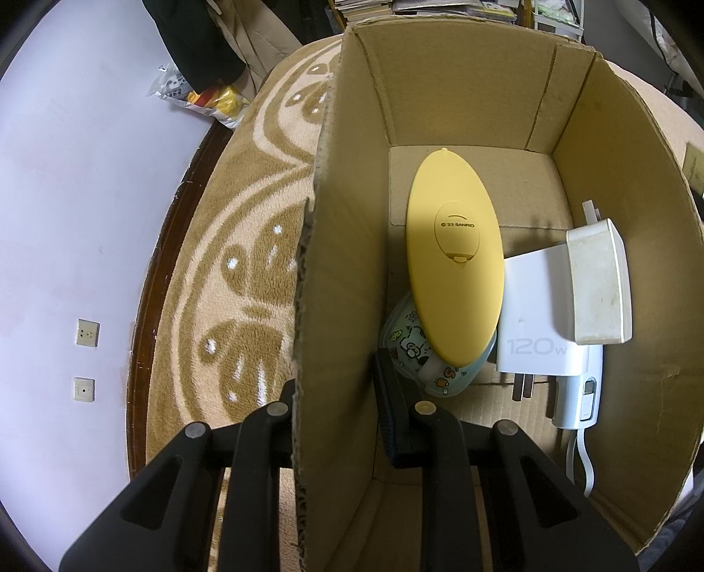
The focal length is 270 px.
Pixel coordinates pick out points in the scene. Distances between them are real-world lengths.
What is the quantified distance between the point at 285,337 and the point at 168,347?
0.490ft

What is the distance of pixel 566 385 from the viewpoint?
0.344 feet

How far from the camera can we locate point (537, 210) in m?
0.145

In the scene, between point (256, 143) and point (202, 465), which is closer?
point (202, 465)

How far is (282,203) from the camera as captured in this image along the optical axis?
22.6 centimetres

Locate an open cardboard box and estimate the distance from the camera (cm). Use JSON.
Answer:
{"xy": [343, 273], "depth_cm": 8.8}

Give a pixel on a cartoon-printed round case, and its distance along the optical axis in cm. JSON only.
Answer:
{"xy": [413, 347], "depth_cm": 12.8}

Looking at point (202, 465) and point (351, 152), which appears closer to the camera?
point (202, 465)

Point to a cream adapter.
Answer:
[598,281]

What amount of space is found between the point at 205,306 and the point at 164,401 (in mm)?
118

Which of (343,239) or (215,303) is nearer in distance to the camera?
(343,239)

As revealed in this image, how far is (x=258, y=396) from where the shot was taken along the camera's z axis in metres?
0.191

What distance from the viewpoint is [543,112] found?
0.374 ft

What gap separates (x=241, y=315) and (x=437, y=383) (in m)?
0.161

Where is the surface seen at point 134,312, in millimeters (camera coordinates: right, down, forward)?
(-795, 92, 775)

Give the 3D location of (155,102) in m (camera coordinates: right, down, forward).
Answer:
(-0.692, -0.662, 0.608)

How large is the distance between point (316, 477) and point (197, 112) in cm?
123.1

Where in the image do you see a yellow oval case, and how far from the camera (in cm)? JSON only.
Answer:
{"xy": [453, 273], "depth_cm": 12.7}

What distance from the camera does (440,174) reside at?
0.154 metres

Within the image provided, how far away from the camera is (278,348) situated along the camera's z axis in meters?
0.193

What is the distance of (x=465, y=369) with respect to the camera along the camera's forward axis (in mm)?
120
